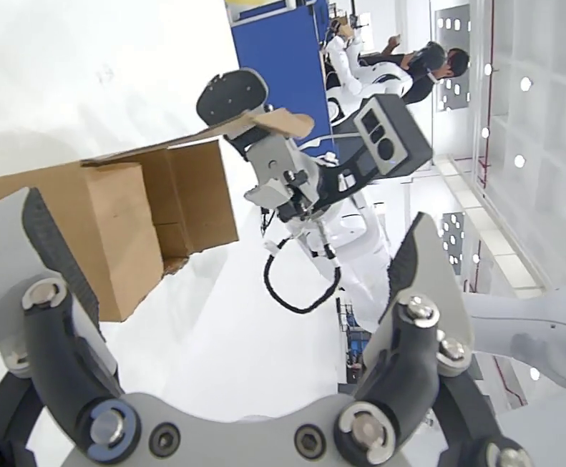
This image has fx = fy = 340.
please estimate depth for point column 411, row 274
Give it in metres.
The camera is 0.104 metres from point column 411, row 274.
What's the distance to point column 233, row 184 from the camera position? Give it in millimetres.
I'd say 553 millimetres.
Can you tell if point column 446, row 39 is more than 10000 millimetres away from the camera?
No
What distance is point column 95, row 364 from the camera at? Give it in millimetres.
Around 71 millimetres.
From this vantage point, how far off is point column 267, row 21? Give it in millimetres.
Approximately 997 millimetres.
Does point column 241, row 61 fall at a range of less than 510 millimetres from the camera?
No
